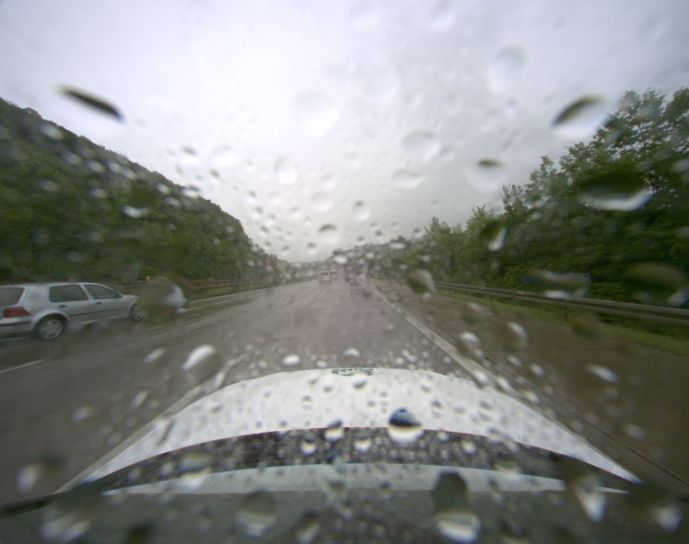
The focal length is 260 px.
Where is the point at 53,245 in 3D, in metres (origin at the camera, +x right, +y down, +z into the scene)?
(-37.28, -3.16, 32.42)

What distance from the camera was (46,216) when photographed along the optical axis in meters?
32.9

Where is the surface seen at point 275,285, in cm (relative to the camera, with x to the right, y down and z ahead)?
(-1027, 208, 3596)

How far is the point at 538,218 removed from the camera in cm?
1395

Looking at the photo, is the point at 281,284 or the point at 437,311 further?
the point at 281,284

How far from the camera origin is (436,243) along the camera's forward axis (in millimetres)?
35232

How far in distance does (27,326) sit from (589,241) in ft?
63.1

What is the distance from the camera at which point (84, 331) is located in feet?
23.3

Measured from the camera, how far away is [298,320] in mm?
8360

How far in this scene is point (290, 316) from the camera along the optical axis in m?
8.90

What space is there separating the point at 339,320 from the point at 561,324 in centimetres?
642

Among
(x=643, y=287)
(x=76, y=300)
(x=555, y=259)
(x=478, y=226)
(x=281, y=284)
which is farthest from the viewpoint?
(x=281, y=284)

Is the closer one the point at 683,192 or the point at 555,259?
the point at 683,192

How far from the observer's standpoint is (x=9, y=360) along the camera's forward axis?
5.25m

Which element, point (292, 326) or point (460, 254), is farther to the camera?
point (460, 254)

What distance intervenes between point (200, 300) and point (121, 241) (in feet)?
126

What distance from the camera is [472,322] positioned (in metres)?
7.59

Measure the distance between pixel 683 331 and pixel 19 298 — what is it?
17280 millimetres

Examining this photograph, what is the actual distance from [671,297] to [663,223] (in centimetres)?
280

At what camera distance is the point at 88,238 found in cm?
3554

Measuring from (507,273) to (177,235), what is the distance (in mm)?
69851

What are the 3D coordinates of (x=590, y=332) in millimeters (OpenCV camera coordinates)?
(5731, 1457, 6129)

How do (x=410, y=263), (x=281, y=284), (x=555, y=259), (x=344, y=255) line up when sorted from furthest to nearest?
(x=344, y=255), (x=410, y=263), (x=281, y=284), (x=555, y=259)
